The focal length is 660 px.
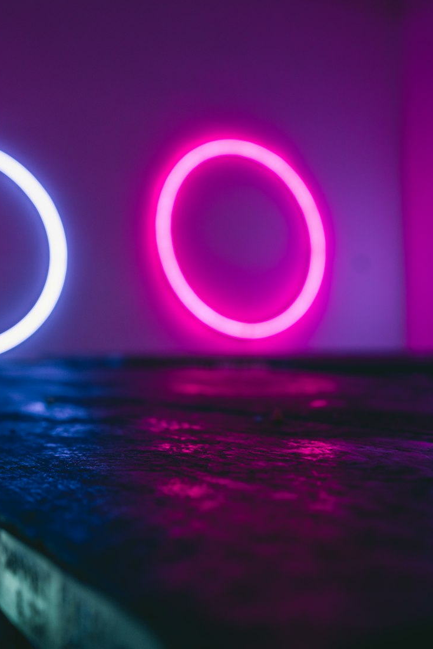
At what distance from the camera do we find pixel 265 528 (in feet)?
0.90

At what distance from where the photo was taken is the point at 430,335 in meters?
4.59

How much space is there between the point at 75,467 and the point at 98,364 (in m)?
2.32

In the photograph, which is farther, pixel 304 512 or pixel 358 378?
pixel 358 378

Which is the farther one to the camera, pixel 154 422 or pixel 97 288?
pixel 97 288

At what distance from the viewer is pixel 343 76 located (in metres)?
4.54

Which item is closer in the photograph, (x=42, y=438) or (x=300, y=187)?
(x=42, y=438)

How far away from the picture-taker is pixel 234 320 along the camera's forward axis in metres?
3.96

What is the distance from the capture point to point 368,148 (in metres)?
4.63

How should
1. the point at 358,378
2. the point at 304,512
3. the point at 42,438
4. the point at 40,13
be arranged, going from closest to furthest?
the point at 304,512, the point at 42,438, the point at 358,378, the point at 40,13

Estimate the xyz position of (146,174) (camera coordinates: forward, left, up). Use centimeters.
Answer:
(380, 39, 85)

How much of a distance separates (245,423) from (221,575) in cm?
46

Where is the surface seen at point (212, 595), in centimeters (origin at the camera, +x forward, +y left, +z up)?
(20, 0, -8)

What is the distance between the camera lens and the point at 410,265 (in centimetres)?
474

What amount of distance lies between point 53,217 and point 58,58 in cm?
86

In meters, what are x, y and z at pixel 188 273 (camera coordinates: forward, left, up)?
(3.87, 0.16, 0.29)

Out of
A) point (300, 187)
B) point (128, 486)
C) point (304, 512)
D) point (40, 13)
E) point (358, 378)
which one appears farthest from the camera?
point (300, 187)

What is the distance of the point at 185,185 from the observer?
388 centimetres

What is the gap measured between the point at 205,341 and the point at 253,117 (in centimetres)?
144

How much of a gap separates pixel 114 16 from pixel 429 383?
314 cm

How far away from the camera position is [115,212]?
3708mm

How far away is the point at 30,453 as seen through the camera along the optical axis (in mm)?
499

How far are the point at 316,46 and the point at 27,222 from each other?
2.28 m
